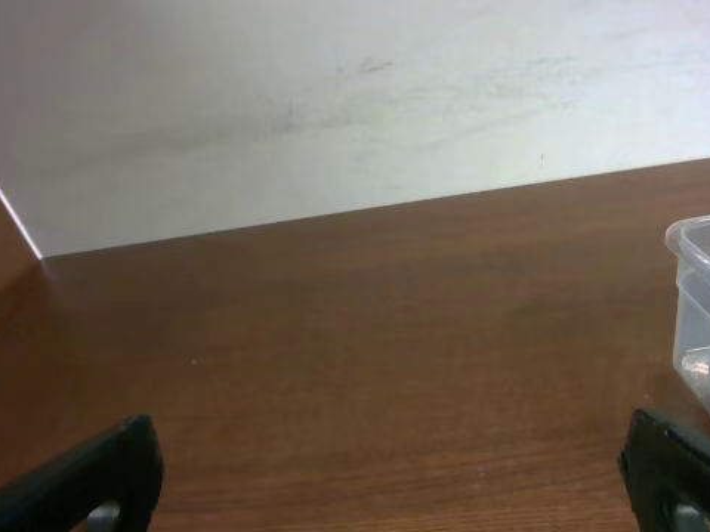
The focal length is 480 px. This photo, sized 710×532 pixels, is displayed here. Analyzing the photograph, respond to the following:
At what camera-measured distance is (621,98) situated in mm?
530

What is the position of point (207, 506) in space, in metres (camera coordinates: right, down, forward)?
(-0.087, 0.144, 0.294)

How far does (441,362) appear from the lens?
1.164ft

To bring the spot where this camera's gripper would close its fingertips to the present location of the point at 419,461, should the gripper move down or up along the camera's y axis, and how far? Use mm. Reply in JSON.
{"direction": "down", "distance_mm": 84}

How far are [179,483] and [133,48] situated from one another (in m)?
0.475

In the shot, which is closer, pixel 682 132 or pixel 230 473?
pixel 230 473

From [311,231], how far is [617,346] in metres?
0.380

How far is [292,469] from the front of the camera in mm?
302

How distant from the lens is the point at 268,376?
0.385 meters

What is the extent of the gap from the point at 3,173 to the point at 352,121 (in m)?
0.458

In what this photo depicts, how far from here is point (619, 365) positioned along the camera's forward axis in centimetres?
31.3

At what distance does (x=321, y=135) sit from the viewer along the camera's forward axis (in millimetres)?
586

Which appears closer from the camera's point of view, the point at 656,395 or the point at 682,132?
the point at 656,395

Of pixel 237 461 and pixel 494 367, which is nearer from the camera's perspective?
pixel 237 461

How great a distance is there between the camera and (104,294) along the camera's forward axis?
57.0 centimetres

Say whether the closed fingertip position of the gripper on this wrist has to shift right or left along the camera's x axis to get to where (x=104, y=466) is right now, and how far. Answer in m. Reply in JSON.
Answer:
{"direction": "left", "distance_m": 0.048}

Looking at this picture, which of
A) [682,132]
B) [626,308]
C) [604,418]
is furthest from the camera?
[682,132]

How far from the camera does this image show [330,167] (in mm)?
606

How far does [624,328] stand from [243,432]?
11.25 inches

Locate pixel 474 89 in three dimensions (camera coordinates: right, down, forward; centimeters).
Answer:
(13.7, -20.3, 54.2)

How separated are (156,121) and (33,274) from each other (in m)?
0.270

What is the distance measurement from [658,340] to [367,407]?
0.697ft

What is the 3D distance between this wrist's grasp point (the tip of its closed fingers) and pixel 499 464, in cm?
20.9

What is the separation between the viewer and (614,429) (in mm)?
272

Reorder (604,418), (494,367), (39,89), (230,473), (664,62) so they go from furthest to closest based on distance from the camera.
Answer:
1. (39,89)
2. (664,62)
3. (494,367)
4. (230,473)
5. (604,418)

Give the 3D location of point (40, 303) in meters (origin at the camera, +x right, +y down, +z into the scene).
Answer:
(-0.363, 0.044, 0.586)

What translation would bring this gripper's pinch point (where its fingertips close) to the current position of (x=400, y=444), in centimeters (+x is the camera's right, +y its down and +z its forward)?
(2.1, 7.8, 20.5)
